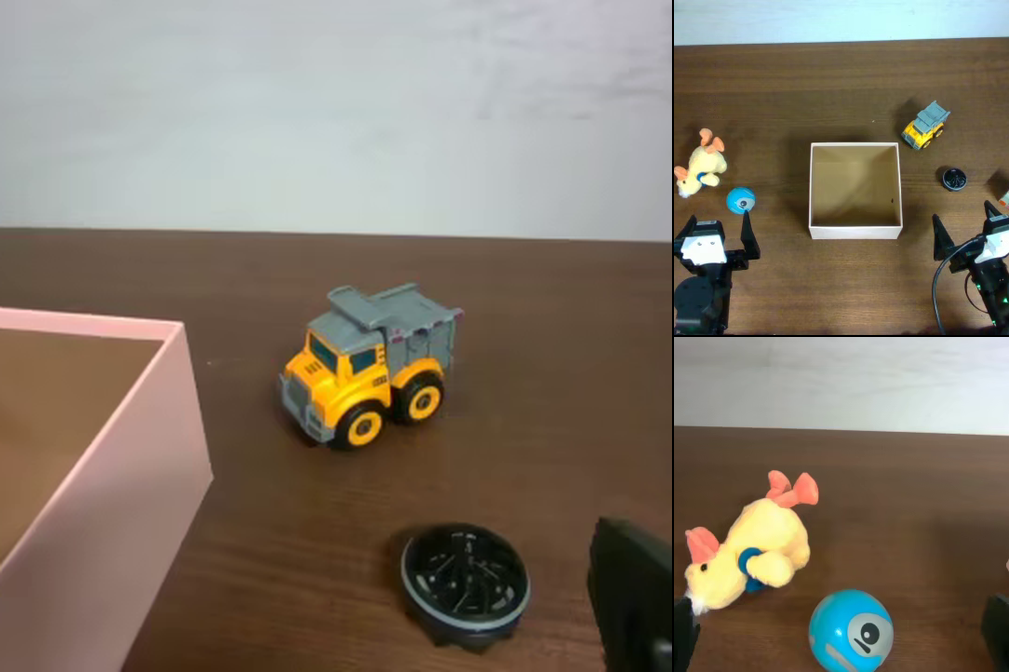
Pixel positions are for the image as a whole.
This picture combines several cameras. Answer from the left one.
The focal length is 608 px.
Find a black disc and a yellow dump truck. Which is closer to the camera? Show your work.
Black disc: pixel (464, 579), depth ≈ 25.1 cm
Yellow dump truck: pixel (368, 364), depth ≈ 33.9 cm
Compare the depths: 25.1 < 33.9
Closer: black disc
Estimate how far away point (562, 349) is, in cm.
42.5
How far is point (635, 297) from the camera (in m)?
0.48
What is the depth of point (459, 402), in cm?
38.5
